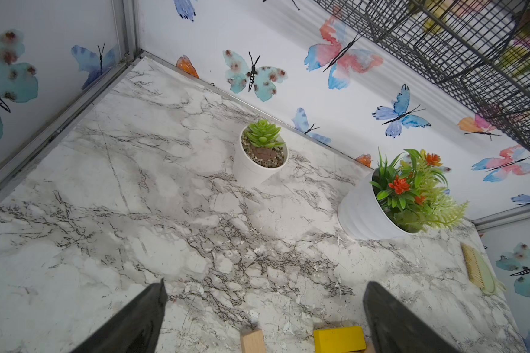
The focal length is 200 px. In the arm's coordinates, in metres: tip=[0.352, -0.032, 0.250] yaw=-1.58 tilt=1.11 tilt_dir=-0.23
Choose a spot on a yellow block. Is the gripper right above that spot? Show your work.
Yellow block: at (339, 339)
Spot straight below the gripper: (188, 309)
Error right in the picture ≈ 0.236 m
Error up in the picture ≈ -0.035 m
Picture right, in the arm's axes = (cos(yaw), sin(yaw)) = (cos(-1.58), sin(-1.58)) = (-0.009, -1.000)
Picture up, in the arm's axes = (-sin(yaw), cos(yaw)) = (1.000, -0.009)
Move = error right × picture right + error up × picture up = 0.236 × (-0.009, -1.000) + (-0.035) × (1.000, -0.009) = (-0.037, -0.236) m
New position = tip + move = (0.352, -0.032) + (-0.037, -0.236) = (0.315, -0.268) m
Distance to move = √((-0.037)² + (-0.236)²) = 0.239 m
Lined up (within 0.02 m)? 0.239 ≥ 0.02, so no
